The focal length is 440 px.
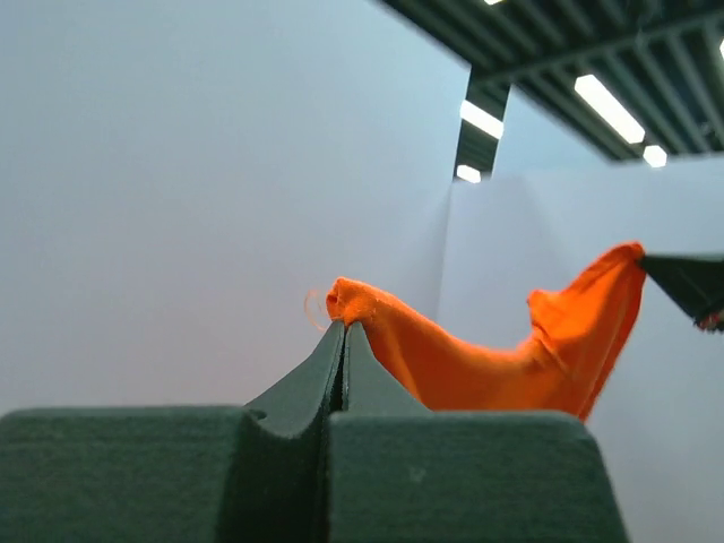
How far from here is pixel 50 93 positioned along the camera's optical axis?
19.69 inches

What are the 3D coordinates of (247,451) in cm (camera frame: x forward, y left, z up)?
(3.7, 1.0, -1.5)

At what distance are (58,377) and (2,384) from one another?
5.2 centimetres

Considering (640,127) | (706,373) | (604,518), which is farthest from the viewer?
(640,127)

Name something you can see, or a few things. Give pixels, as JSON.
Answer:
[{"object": "cloth", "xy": [475, 362]}]

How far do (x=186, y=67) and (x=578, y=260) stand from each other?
0.763m

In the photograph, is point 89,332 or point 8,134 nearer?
point 8,134

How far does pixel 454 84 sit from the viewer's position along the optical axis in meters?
1.027

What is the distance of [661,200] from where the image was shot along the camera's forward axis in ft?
2.573

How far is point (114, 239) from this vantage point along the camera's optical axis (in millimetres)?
563

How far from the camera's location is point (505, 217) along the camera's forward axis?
97.6cm

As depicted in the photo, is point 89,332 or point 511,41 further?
point 511,41

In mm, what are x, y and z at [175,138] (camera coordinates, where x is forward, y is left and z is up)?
(604, 260, 191)

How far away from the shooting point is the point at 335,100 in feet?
2.603

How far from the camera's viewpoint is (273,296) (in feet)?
2.431

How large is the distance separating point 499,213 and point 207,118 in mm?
640

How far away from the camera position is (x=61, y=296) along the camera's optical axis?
0.527 m

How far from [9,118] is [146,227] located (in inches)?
7.13
